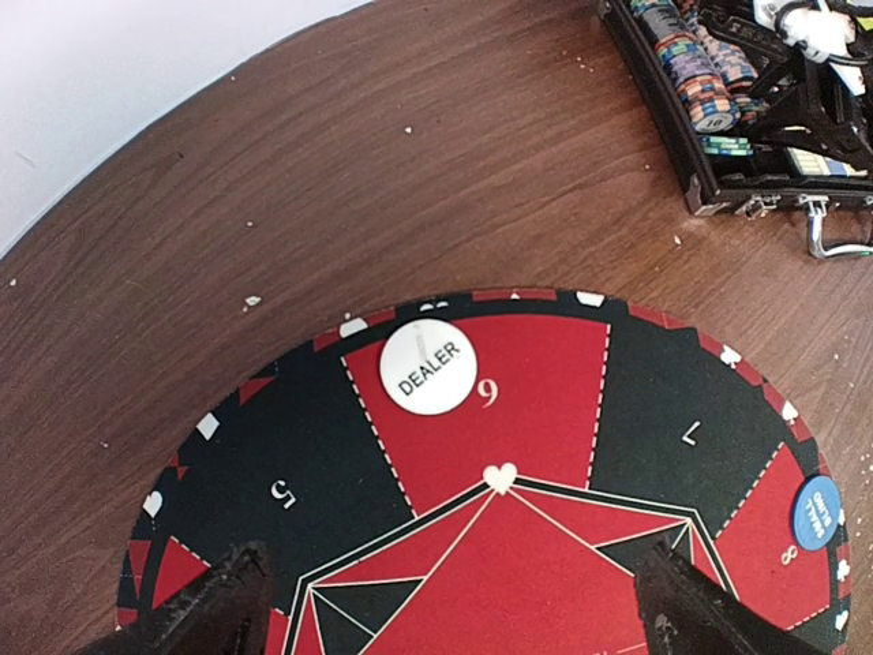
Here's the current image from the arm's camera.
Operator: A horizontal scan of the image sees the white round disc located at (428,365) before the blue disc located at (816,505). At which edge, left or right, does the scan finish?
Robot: right
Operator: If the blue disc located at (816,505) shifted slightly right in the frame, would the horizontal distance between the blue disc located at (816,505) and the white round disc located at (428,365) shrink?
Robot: no
